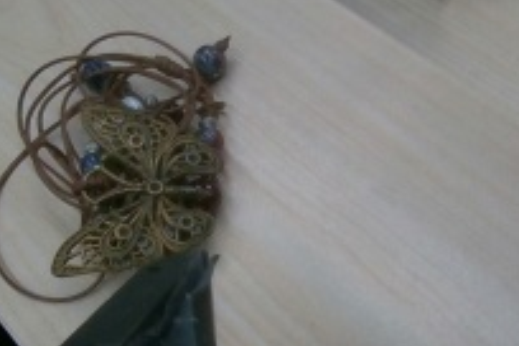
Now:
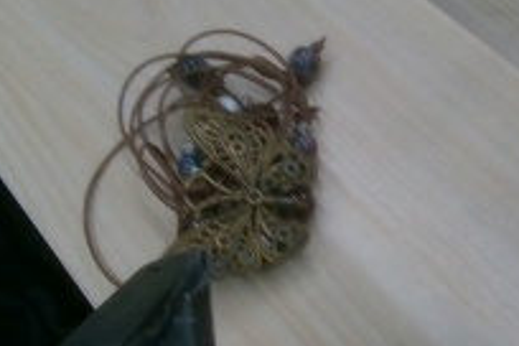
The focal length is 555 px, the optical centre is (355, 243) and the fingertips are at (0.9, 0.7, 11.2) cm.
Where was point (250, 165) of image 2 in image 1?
[150, 157]
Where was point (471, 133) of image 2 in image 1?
[377, 118]
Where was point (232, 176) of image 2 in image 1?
[133, 170]
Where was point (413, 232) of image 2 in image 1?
[323, 216]
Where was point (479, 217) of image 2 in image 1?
[388, 196]
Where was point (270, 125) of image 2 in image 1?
[173, 119]
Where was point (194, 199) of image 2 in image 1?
[93, 193]
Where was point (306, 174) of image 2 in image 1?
[209, 163]
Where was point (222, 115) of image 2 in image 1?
[120, 111]
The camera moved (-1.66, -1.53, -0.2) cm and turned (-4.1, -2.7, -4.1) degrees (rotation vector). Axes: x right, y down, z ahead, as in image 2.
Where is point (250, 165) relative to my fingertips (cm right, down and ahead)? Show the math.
Match in image 1: (150, 157)
Lens distortion: small
Without the rotation = (150, 157) rotated by (4.1, 2.7, 4.1) degrees = (185, 104)
Parallax in x = 185 − 250 = -65 px
Pixels from centre = 185 − 355 = -170 px
Depth = (focal length × move right − pixels from centre × move ahead) ÷ parallax = (555 × (-1.66) − (-170) × (-0.2)) ÷ (-65) = (-921.3 − 34) ÷ (-65) = -955.3 ÷ (-65) = 14.7 cm
Right of the camera = (x − centre x) × depth ÷ focal length = (250 − 355) × 14.7 ÷ 555 = -2.8 cm
Down from the camera = (y − centre y) × depth ÷ focal length = (165 − 243) × 14.7 ÷ 555 = -2.1 cm
From the fingertips = (right, down, depth) − fingertips = (-2.8, -2.1, 14.7) − (0.9, 0.7, 11.2) = (-3.7, -2.8, 3.5) cm
Is that point where the fingertips would close? no
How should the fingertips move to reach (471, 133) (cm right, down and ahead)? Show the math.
Match in image 1: (377, 118)
Lens distortion: small
Without the rotation = (377, 118) rotated by (4.1, 2.7, 4.1) degrees = (414, 78)
Parallax in x = 414 − 471 = -57 px
Pixels from centre = 414 − 355 = 59 px
Depth = (focal length × move right − pixels from centre × move ahead) ÷ parallax = (555 × (-1.66) − 59 × (-0.2)) ÷ (-57) = (-921.3 − (-11.8)) ÷ (-57) = -909.5 ÷ (-57) = 16.0 cm
Right of the camera = (x − centre x) × depth ÷ focal length = (471 − 355) × 16.0 ÷ 555 = 3.3 cm
Down from the camera = (y − centre y) × depth ÷ focal length = (133 − 243) × 16.0 ÷ 555 = -3.2 cm
From the fingertips = (right, down, depth) − fingertips = (3.3, -3.2, 16.0) − (0.9, 0.7, 11.2) = (2.4, -3.9, 4.8) cm
Is that point where the fingertips would close? no
